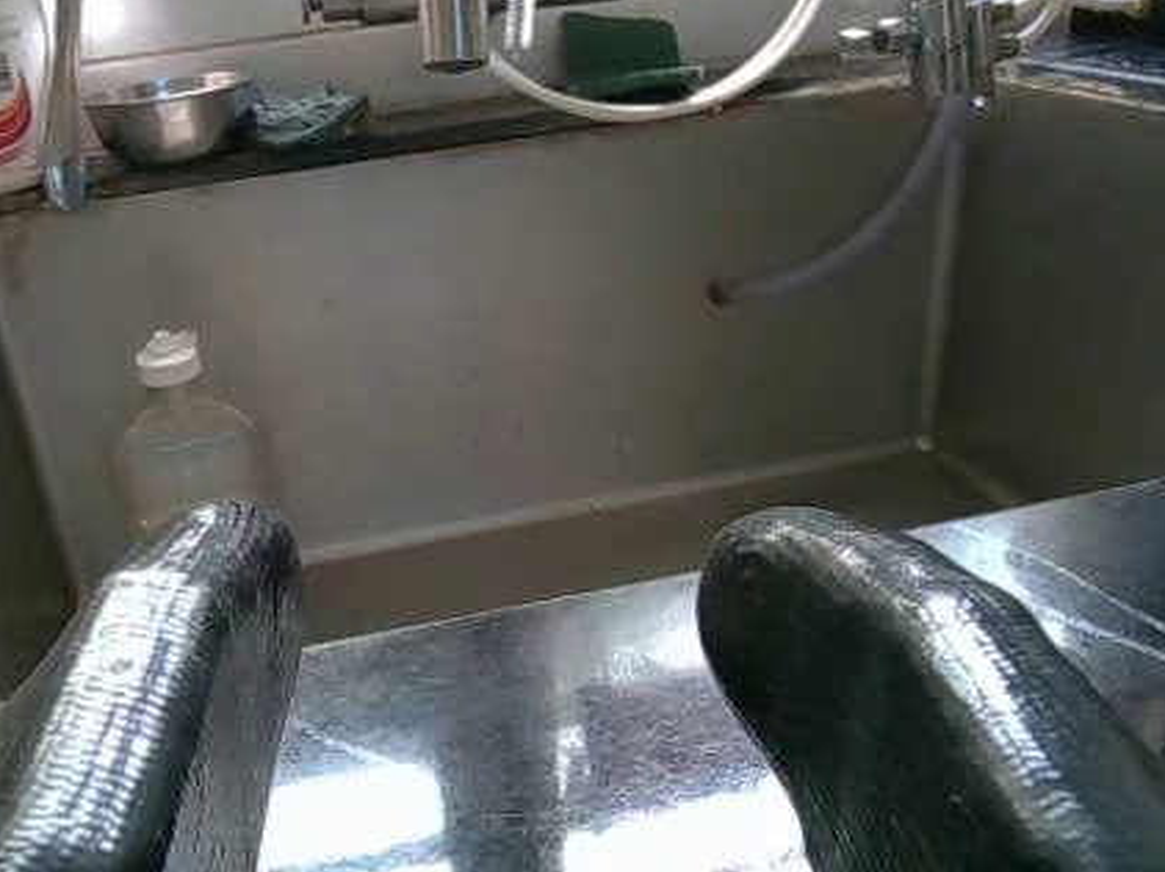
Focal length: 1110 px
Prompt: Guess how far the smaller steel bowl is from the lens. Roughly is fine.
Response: about 525 millimetres

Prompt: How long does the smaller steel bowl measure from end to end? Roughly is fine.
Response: about 75 millimetres

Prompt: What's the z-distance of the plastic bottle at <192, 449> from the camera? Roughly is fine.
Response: about 524 millimetres

